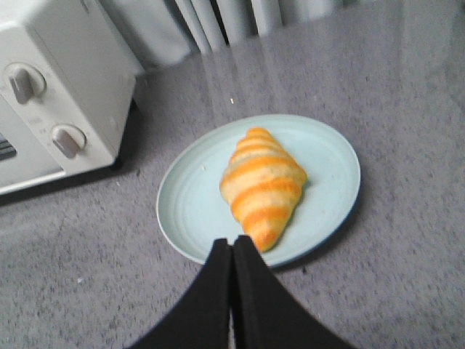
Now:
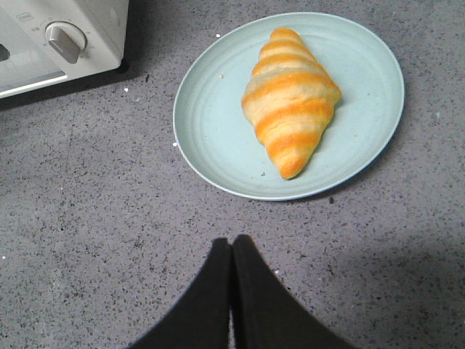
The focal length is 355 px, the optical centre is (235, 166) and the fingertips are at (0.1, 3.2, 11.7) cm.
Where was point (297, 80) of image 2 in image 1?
[265, 163]
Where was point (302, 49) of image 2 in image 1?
[272, 141]
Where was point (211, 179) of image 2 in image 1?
[189, 255]
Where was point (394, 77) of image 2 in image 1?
[352, 161]
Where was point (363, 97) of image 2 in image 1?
[328, 179]
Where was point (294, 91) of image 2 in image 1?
[263, 172]
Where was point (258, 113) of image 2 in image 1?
[233, 192]
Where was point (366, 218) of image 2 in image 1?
[338, 286]
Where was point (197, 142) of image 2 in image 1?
[178, 223]
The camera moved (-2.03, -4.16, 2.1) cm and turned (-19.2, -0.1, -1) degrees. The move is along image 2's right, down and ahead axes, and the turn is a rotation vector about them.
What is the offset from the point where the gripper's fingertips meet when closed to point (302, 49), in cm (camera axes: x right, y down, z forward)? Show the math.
Match in image 1: (272, 141)
Lens distortion: small
With the camera's turn undone = (272, 141) rotated by (19.2, 0.1, 1) degrees = (277, 14)
Parallax in y = 14 - 49 = -35 px
Pixels from centre = 14 - 166 = -152 px
Depth = (focal length * move down - pixels from centre * move ahead) / parallax = (355 * (-4.16) - (-152) * 2.1) / (-35) = (-1476.8 - (-319.2)) / (-35) = -1157.6 / (-35) = 33.1 cm
Right of the camera = (x - centre x) * depth / focal length = (302 - 235) * 33.1 / 355 = 6.2 cm
Down from the camera = (y - centre y) * depth / focal length = (49 - 166) * 33.1 / 355 = -10.9 cm
Offset = (right, down, depth) - fingertips = (6.2, -10.9, 33.1) - (0.1, 3.2, 11.7) = (6.1, -14.1, 21.4) cm
Between the fingers? no
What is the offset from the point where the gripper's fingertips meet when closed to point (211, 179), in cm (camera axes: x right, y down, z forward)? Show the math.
Match in image 1: (189, 255)
Lens distortion: small
With the camera's turn undone = (189, 255) rotated by (19.2, 0.1, 1) degrees = (190, 133)
Parallax in y = 133 - 179 = -46 px
Pixels from centre = 133 - 166 = -33 px
Depth = (focal length * move down - pixels from centre * move ahead) / parallax = (355 * (-4.16) - (-33) * 2.1) / (-46) = (-1476.8 - (-69.3)) / (-46) = -1407.5 / (-46) = 30.6 cm
Right of the camera = (x - centre x) * depth / focal length = (211 - 235) * 30.6 / 355 = -2.1 cm
Down from the camera = (y - centre y) * depth / focal length = (179 - 166) * 30.6 / 355 = 1.1 cm
Offset = (right, down, depth) - fingertips = (-2.1, 1.1, 30.6) - (0.1, 3.2, 11.7) = (-2.2, -2.1, 18.9) cm
Between the fingers? no
